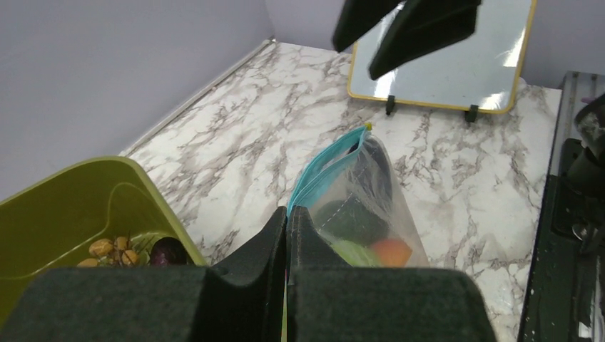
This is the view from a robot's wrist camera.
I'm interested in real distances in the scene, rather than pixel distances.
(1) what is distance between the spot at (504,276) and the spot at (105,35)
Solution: 29.3 inches
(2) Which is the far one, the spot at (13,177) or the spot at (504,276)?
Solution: the spot at (13,177)
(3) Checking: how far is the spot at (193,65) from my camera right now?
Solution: 29.5 inches
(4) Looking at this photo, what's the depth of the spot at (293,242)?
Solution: 3.9 inches
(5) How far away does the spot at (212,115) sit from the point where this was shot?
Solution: 27.3 inches
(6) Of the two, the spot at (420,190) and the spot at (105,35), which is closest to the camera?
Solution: the spot at (420,190)
